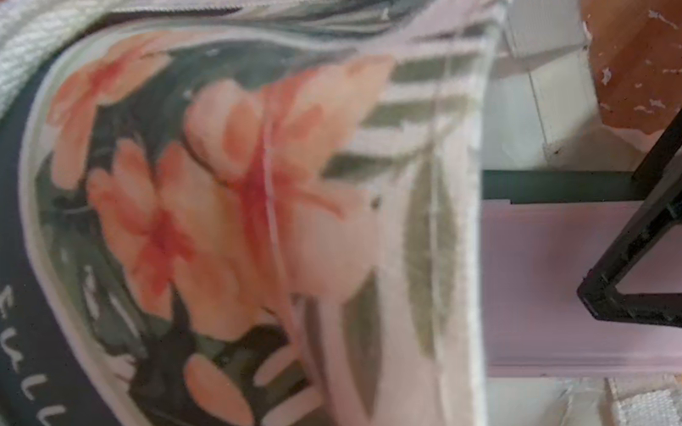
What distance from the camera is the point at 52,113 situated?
0.548ft

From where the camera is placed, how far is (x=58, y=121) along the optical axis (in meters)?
0.165

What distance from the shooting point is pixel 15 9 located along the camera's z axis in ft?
0.592

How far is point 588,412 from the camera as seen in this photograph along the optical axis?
8.74 inches

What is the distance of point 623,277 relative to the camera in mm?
193

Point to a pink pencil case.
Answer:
(547, 293)

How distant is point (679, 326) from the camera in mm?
179

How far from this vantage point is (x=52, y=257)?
0.165 metres
